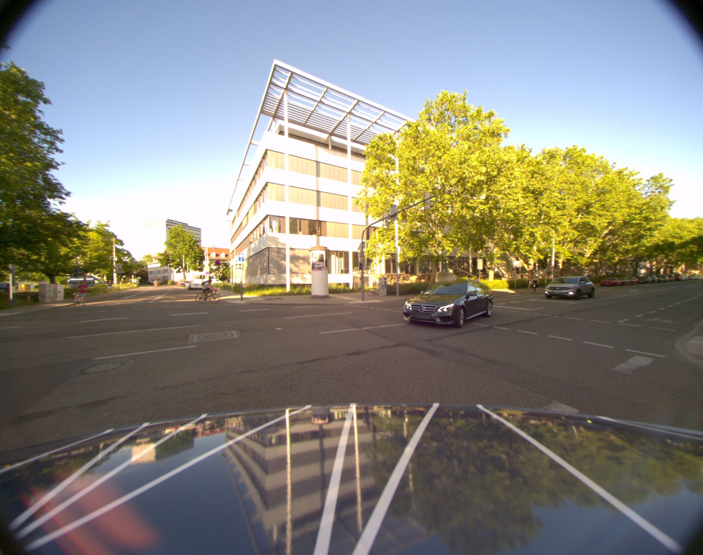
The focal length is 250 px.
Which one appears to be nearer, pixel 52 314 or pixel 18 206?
pixel 52 314

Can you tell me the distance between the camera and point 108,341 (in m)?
6.97

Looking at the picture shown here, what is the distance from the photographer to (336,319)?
10.4m

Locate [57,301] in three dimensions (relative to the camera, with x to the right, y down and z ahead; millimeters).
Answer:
(-24376, 1730, 20341)

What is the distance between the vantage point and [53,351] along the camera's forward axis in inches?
239

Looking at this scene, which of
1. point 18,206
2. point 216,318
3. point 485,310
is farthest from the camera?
point 18,206

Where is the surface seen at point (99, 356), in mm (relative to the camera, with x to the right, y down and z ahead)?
(-5708, 1714, 5561)

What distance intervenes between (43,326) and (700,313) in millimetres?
28654

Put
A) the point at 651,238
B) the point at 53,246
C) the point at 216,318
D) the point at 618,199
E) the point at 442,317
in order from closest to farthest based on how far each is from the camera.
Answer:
the point at 442,317, the point at 216,318, the point at 53,246, the point at 618,199, the point at 651,238

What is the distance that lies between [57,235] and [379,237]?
86.1 ft

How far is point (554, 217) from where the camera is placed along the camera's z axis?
2915 cm

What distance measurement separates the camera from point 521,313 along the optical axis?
1147 cm

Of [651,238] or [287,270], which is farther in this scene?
[651,238]

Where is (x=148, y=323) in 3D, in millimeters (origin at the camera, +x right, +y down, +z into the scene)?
(-8164, 1709, 9872)

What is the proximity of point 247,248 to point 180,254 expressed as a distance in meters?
51.0

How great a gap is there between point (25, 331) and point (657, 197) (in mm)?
63983

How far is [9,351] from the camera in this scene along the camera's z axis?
20.3 feet

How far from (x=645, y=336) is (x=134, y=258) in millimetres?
100677

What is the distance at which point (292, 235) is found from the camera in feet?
96.7

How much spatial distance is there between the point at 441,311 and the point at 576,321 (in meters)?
6.29

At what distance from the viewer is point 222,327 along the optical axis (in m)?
8.83

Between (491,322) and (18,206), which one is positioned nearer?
(491,322)

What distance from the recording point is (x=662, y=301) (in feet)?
55.1
